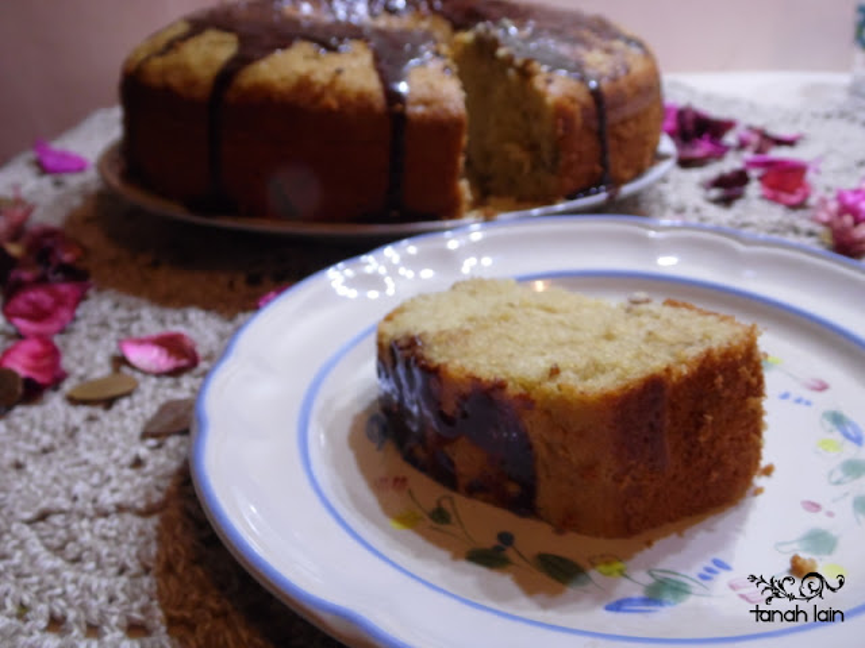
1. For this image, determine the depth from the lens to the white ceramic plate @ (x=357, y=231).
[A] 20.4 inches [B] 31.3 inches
A
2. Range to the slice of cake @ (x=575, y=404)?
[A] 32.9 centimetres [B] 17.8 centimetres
A
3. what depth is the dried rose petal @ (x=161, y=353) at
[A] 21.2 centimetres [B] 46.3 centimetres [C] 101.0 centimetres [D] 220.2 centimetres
B
